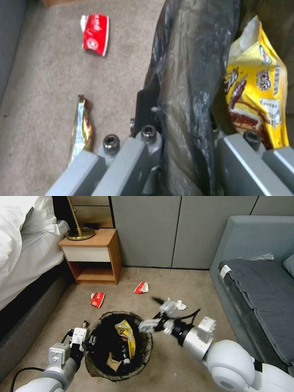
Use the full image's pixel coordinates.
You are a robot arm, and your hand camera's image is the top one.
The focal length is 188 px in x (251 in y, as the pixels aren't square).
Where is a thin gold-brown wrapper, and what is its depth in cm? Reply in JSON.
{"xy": [82, 127], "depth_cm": 56.0}
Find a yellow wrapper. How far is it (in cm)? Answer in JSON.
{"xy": [257, 89], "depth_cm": 22.9}
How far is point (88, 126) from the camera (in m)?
0.565
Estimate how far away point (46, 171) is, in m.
0.532
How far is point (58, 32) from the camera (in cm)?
80.3
